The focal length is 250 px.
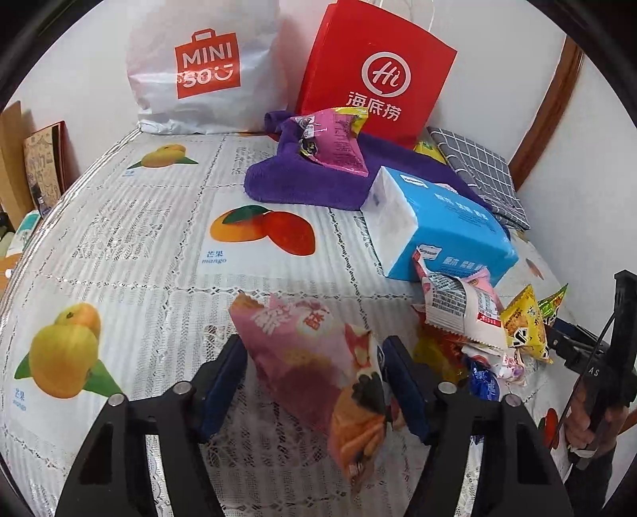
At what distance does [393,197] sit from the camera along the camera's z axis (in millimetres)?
180

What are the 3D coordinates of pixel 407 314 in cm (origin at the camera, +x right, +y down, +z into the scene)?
(6.8, 2.8, 16.8)

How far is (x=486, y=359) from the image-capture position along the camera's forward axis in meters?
0.11

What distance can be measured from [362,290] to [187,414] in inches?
5.44

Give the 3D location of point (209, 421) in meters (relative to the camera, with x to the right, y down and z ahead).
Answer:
(-0.034, 0.047, 0.064)

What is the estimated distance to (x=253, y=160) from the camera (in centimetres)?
25.6

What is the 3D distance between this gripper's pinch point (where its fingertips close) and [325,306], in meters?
0.03

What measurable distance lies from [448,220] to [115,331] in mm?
235

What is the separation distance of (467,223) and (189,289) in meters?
0.21

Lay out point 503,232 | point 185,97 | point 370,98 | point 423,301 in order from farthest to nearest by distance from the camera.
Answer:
point 370,98
point 185,97
point 503,232
point 423,301

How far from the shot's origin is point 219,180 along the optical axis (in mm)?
214

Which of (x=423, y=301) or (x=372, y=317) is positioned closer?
(x=372, y=317)

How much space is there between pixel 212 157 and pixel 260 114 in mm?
122

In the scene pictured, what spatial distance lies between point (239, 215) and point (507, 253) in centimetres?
24.9

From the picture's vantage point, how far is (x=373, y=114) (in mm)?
338

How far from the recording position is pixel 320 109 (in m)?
0.33

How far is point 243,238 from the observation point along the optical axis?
172mm

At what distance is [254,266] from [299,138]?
0.17m

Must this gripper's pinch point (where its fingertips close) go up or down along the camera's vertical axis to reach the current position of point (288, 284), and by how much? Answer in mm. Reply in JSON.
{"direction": "up", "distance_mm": 29}

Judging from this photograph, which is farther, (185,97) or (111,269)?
(185,97)

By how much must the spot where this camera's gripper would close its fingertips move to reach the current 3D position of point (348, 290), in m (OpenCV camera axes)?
(0.024, -0.024, 0.037)

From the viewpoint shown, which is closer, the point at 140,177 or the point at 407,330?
the point at 407,330

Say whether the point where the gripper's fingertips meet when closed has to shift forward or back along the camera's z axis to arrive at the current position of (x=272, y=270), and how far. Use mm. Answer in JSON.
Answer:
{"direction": "forward", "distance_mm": 30}

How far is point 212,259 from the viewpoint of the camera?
0.15m

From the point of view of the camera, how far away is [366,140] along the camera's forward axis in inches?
14.35

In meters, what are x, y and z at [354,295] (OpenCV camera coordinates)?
(0.028, 0.013, 0.166)

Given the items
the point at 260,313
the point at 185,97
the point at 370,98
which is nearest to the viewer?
the point at 260,313
